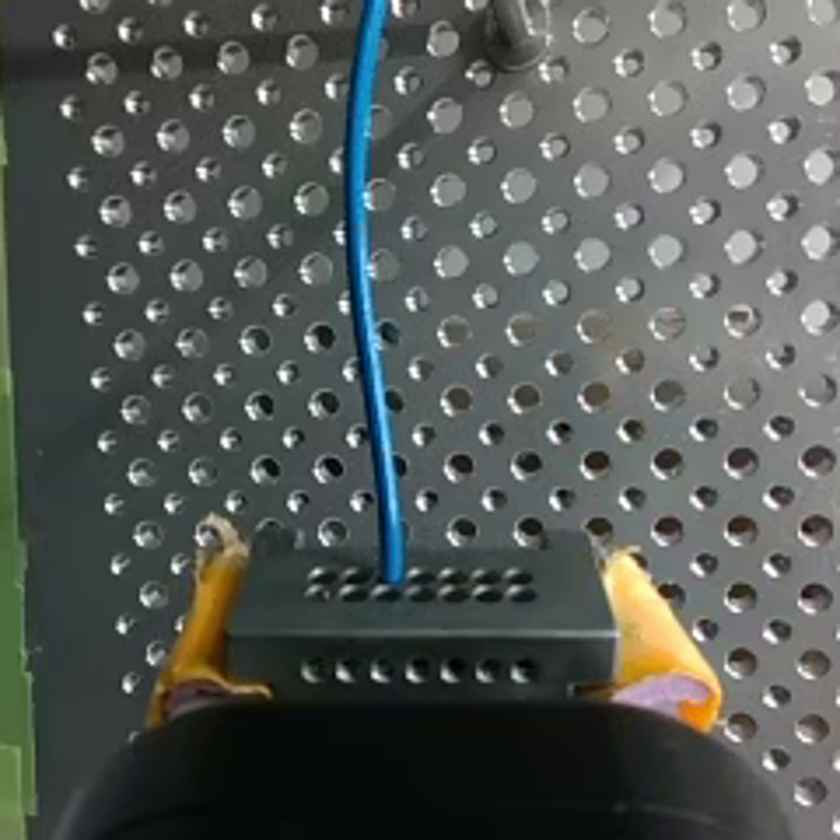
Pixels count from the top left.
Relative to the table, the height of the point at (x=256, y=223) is zero centimetres.
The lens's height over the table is thirty centimetres.
